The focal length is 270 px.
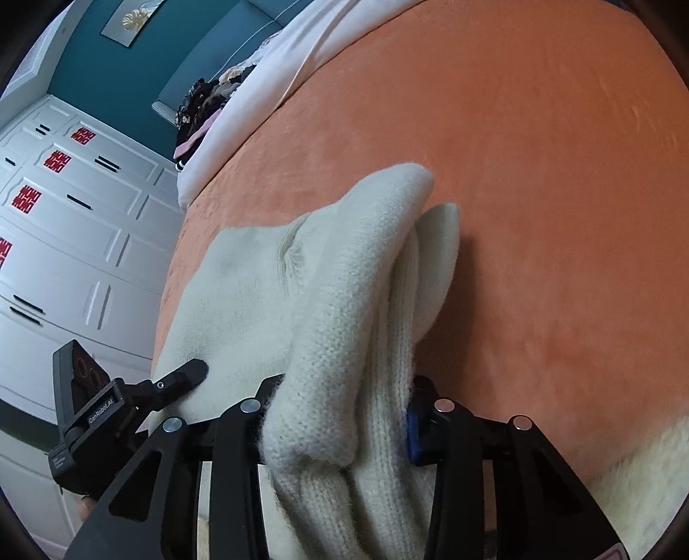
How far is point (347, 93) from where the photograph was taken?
1.412 feet

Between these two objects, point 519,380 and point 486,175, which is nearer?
point 519,380

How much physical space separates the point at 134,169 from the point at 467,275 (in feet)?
7.27

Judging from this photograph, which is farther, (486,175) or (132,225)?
(132,225)

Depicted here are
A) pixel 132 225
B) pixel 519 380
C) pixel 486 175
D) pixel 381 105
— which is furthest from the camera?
pixel 132 225

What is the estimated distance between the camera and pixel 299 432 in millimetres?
71

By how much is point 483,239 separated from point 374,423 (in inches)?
6.14

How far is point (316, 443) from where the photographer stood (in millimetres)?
71

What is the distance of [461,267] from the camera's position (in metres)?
0.18

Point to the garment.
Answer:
(240,293)

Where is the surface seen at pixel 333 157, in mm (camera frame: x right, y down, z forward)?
(-18, -190, 349)

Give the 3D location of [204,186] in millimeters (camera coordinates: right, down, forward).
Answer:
(-577, -424, 927)

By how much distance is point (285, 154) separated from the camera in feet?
1.57

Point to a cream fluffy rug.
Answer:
(637, 482)

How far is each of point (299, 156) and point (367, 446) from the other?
1.515 feet

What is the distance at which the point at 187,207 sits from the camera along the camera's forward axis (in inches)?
39.45

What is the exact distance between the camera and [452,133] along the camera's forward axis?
0.23 meters

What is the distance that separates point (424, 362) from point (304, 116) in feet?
1.90

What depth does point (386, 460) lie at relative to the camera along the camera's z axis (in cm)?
7.9
